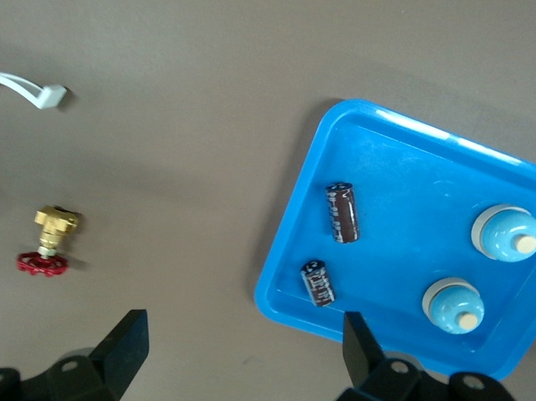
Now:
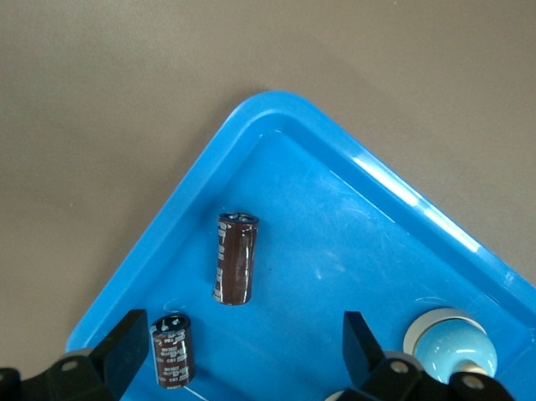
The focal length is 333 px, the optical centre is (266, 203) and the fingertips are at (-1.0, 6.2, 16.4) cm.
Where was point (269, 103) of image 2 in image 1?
[341, 110]
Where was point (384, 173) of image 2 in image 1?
[424, 127]
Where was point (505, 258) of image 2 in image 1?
[530, 158]
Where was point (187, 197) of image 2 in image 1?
[306, 183]
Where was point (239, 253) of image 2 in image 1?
[346, 208]
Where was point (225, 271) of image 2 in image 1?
[341, 222]
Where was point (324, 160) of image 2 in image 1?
[383, 132]
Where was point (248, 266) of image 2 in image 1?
[353, 215]
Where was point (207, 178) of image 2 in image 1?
[316, 168]
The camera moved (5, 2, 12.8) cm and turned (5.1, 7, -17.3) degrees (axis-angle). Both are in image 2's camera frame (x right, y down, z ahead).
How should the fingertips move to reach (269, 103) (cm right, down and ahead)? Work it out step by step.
Match in image 1: (341, 110)
Lens distortion: small
With the camera's turn undone = (341, 110) rotated by (-5.1, -7, 17.3) degrees = (318, 162)
Parallax in y = 162 - 103 = 59 px
Pixels from centre = 162 - 203 = -41 px
Depth = (focal length * move down - pixels from centre * move ahead) / parallax = (333 * 2 - (-41) * 12.8) / 59 = (666 - (-524.8)) / 59 = 1190.8 / 59 = 20.2 cm
Right of the camera = (x - centre x) * depth / focal length = (269 - 266) * 20.2 / 333 = 0.2 cm
Down from the camera = (y - centre y) * depth / focal length = (103 - 203) * 20.2 / 333 = -6.1 cm
Offset = (right, down, depth) - fingertips = (0.2, -6.1, 20.2) - (-1.0, 6.2, 16.4) = (1.2, -12.3, 3.8) cm
Would the fingertips close on that exact spot? no
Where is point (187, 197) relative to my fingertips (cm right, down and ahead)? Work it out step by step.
Match in image 1: (306, 183)
Lens distortion: small
With the camera's turn undone = (306, 183) rotated by (-5.1, -7, 17.3) degrees = (265, 219)
Parallax in x = 265 - 187 = 78 px
Pixels from centre = 265 - 266 = -1 px
Depth = (focal length * move right - pixels from centre * move ahead) / parallax = (333 * 5 - (-1) * 12.8) / 78 = (1665 - (-12.8)) / 78 = 1677.8 / 78 = 21.5 cm
Right of the camera = (x - centre x) * depth / focal length = (187 - 266) * 21.5 / 333 = -5.1 cm
Down from the camera = (y - centre y) * depth / focal length = (197 - 203) * 21.5 / 333 = -0.4 cm
Offset = (right, down, depth) - fingertips = (-5.1, -0.4, 21.5) - (-1.0, 6.2, 16.4) = (-4.1, -6.6, 5.1) cm
Would the fingertips close on that exact spot? no
